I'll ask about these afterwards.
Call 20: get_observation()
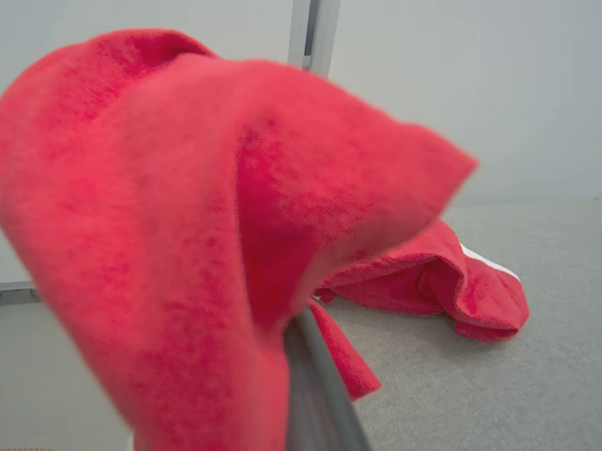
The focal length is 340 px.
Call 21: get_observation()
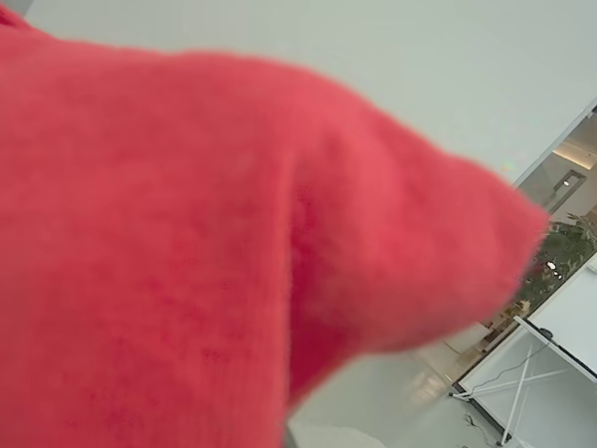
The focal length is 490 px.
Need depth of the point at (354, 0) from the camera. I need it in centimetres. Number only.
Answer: 65.3
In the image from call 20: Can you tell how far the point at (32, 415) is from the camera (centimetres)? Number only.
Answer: 48.7
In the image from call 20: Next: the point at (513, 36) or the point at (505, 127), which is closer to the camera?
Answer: point at (513, 36)
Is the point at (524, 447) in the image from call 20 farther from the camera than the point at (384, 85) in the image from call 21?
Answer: no
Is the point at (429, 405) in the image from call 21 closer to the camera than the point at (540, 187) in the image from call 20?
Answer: no
